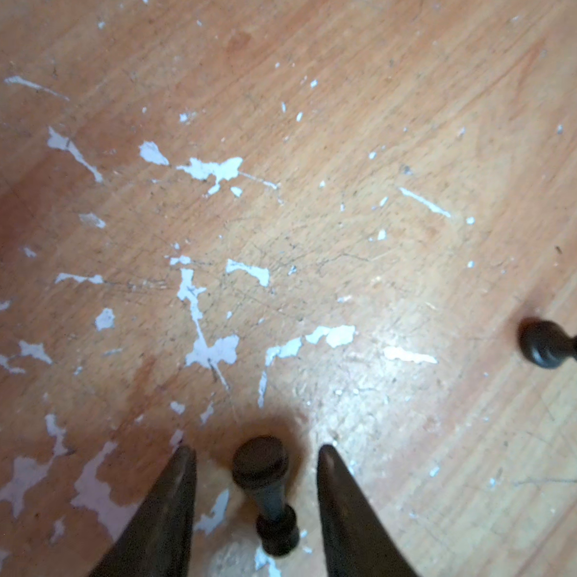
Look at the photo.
Prompt: which way to nudge the arm for the black pawn at pixel (548, 345), left or right
Reply in plain English.
Response: Relative to the end effector, the black pawn at pixel (548, 345) falls on the right.

Prompt: How much reach is still needed along the approach axis to get level with the black pawn at pixel (548, 345)? Reply in plain English.
Response: Projected onto the approach axis, the distance from the fingertips to the black pawn at pixel (548, 345) comes to 2.7 cm.

